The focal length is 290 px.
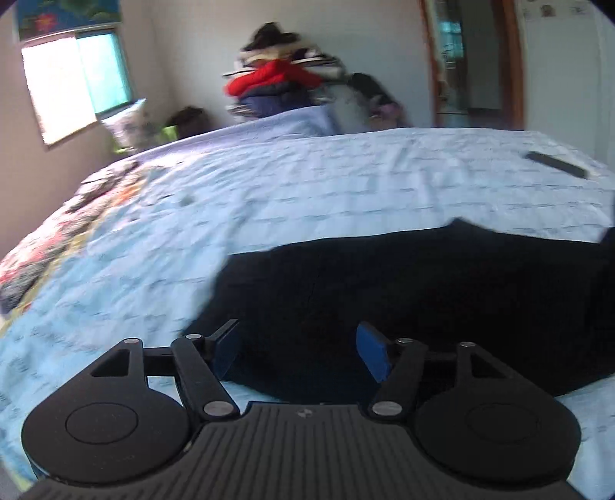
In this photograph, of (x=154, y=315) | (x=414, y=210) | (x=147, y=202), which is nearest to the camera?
(x=154, y=315)

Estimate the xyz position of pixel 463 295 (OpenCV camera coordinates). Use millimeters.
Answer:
(147, 34, 235)

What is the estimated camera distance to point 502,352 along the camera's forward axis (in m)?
0.18

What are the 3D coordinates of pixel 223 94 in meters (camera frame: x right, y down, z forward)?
(-0.791, -1.608, 2.412)

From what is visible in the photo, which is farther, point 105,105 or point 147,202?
point 105,105

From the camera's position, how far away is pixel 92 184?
39.84 inches

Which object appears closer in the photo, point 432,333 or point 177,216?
point 432,333

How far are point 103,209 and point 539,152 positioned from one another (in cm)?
130.1

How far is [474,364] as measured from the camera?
0.08 metres

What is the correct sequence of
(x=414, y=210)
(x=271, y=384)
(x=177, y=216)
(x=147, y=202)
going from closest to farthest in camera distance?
(x=271, y=384), (x=414, y=210), (x=177, y=216), (x=147, y=202)

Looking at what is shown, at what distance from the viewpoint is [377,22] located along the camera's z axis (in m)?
1.73

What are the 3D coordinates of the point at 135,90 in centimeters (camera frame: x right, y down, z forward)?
(-163.4, -162.9, 208.2)

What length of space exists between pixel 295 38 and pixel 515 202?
2.34m

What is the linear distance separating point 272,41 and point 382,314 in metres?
2.34

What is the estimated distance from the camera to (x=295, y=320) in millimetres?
255

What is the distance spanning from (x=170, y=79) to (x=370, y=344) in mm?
3322

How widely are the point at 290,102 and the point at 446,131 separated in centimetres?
143.5

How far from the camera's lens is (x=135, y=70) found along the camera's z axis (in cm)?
201.6

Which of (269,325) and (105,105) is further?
(105,105)

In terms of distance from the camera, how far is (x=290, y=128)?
1093 millimetres

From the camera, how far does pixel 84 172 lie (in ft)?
5.55

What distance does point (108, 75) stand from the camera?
5.803 feet

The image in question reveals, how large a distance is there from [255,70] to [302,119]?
116.1 cm
